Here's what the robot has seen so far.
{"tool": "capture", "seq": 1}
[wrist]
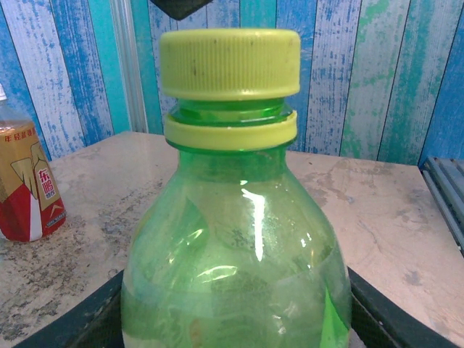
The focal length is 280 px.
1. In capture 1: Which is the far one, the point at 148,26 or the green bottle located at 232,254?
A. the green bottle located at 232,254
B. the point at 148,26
B
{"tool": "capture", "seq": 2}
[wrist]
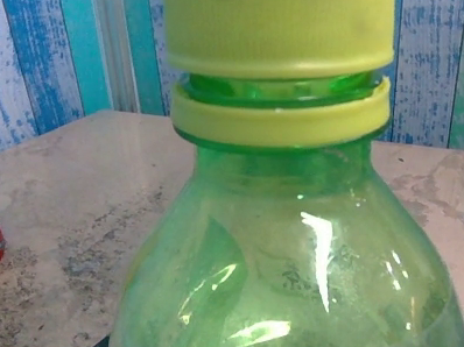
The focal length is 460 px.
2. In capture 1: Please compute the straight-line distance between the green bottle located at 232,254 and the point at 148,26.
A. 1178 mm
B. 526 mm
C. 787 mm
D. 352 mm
C
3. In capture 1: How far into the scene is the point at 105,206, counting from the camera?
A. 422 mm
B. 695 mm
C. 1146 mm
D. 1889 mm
A
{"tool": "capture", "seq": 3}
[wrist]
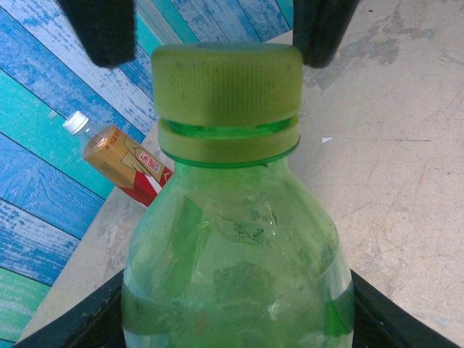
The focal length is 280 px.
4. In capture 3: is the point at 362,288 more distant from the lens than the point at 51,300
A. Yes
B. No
B
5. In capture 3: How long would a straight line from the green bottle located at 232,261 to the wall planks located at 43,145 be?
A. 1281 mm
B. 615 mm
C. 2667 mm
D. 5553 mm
B
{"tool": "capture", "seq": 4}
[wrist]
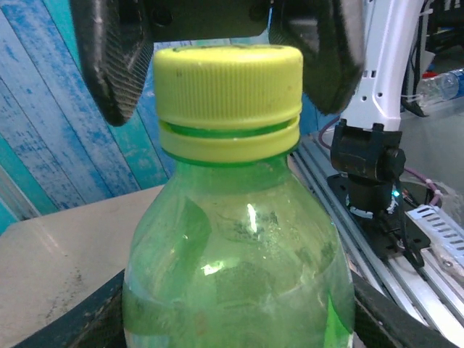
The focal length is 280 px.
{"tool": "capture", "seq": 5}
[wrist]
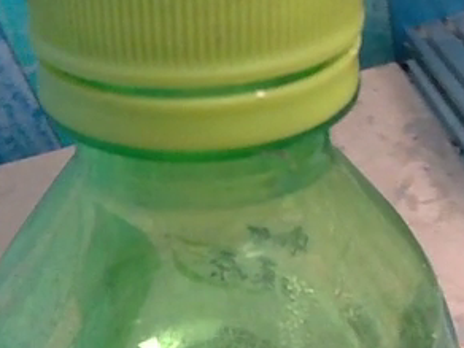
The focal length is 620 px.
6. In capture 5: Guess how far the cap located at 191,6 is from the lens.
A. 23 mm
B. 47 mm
B
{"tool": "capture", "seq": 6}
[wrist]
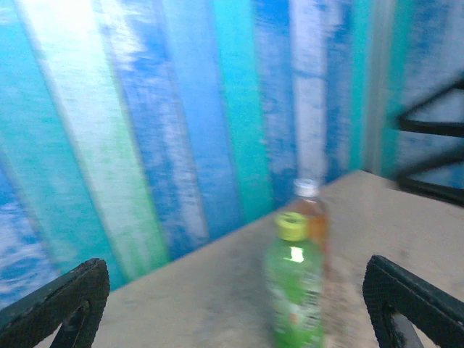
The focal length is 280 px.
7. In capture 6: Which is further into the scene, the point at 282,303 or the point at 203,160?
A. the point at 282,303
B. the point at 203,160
B
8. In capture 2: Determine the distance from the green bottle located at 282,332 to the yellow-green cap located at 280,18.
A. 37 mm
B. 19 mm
A
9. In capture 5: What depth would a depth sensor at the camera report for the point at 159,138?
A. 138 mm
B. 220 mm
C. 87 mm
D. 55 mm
D
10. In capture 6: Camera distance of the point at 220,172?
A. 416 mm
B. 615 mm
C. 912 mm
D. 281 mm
B
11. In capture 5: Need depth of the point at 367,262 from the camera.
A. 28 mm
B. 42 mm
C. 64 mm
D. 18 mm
C
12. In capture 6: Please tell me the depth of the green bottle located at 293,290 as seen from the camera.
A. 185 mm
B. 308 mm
B
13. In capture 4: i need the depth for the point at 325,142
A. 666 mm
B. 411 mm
A
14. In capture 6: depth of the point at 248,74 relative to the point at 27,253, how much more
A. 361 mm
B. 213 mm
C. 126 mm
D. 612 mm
C
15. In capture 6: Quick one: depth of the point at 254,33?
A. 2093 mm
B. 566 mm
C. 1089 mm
B
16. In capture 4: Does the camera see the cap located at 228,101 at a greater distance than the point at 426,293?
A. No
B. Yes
A
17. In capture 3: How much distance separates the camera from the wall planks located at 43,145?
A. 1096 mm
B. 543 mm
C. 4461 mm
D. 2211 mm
B
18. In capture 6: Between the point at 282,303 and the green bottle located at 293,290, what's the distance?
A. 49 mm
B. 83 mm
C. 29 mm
C
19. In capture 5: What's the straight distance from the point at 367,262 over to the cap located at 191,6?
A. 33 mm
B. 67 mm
A
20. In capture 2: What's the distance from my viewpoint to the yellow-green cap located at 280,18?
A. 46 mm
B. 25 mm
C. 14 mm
A
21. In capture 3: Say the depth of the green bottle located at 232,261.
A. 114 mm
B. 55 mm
B
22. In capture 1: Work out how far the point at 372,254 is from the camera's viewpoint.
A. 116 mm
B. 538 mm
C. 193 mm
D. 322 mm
D
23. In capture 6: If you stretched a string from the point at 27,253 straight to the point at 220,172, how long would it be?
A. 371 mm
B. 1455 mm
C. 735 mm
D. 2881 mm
A
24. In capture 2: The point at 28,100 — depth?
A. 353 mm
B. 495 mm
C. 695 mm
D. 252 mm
C
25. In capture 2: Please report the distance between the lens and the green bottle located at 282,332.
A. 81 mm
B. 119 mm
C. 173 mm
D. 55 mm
D
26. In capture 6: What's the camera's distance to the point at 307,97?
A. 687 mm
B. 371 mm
A
